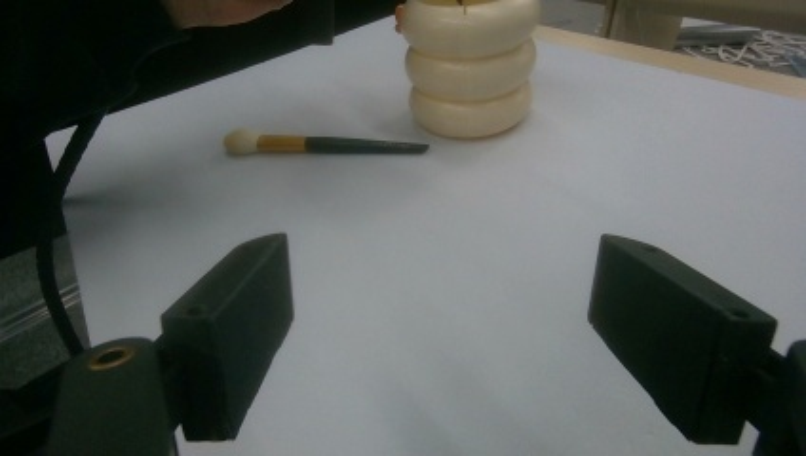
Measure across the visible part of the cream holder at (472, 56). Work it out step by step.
Actual size ≈ 9.1 cm
Edge pixels: (407, 69), (531, 69)
Size in pixels = 531 - 407 = 124 px
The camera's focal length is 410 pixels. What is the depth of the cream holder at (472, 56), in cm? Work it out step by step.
Distance = focal length · actual size / size in pixels = 410 · 9.1 / 124 = 30.1 cm
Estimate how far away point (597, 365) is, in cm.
18.5
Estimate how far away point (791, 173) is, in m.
0.260
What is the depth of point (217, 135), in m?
0.385
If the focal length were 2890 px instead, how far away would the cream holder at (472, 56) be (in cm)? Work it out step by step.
Distance = focal length · actual size / size in pixels = 2890 · 9.1 / 124 = 212.1 cm
